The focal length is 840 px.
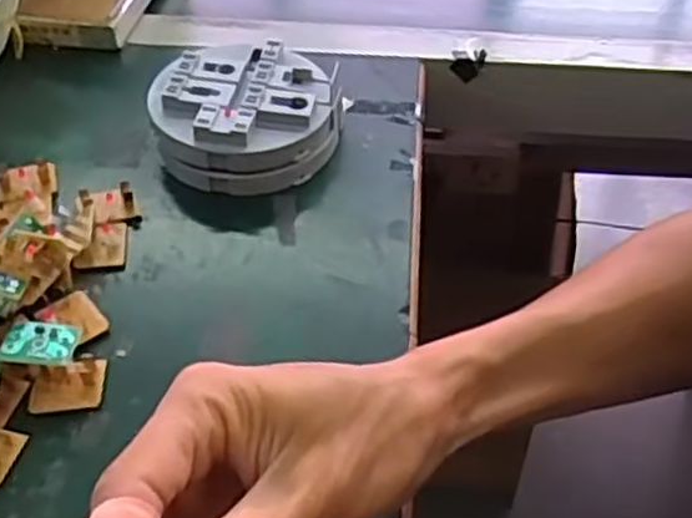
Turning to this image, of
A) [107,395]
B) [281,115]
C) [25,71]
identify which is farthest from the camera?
[25,71]

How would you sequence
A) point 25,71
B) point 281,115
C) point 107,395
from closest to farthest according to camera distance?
point 107,395 → point 281,115 → point 25,71

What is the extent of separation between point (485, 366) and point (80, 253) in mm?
225

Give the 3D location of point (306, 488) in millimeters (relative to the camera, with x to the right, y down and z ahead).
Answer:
(-11, 66, 249)

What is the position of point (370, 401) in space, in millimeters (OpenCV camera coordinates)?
(9, 45, 273)

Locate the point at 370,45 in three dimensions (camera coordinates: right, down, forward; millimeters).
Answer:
(19, -150, 579)

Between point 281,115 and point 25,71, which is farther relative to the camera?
point 25,71

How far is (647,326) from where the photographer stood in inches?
13.64

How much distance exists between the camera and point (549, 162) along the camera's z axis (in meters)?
0.86

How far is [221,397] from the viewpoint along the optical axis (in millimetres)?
255

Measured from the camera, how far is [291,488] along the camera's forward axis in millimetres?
250

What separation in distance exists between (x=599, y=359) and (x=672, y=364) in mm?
44

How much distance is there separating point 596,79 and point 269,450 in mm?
401

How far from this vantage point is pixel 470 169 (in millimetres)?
863

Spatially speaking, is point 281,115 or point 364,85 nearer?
point 281,115

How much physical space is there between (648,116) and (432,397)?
37.3 cm

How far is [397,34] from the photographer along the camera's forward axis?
58.1 centimetres

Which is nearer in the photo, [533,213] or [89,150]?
[89,150]

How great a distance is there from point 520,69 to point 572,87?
4.0cm

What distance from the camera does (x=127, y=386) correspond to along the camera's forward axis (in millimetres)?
392

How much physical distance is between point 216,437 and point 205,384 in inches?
0.65

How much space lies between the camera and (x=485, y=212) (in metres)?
0.87

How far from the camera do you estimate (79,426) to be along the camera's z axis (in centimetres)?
37.5
